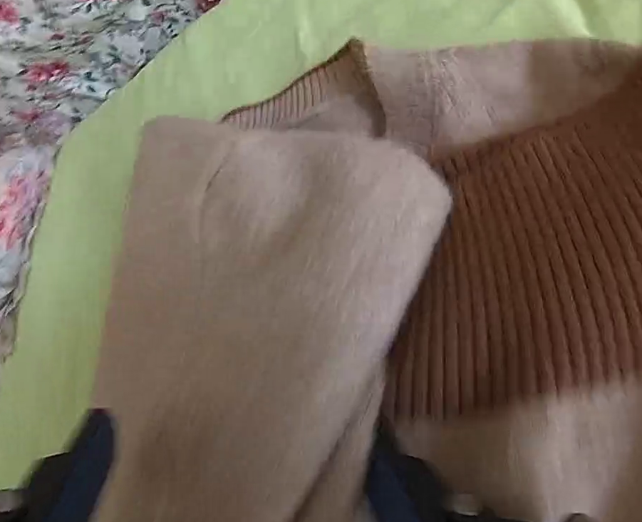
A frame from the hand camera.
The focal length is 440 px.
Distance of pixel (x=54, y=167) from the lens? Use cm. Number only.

46.7

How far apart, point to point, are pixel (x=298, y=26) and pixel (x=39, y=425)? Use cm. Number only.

37.9

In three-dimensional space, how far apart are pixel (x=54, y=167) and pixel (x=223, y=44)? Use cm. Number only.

32.9

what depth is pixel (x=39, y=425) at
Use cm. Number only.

30.8

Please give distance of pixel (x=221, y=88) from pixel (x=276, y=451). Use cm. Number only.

23.4

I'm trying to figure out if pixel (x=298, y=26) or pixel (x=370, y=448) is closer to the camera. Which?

pixel (x=370, y=448)

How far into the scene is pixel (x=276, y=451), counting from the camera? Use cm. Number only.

9.5

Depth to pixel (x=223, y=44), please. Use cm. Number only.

27.6

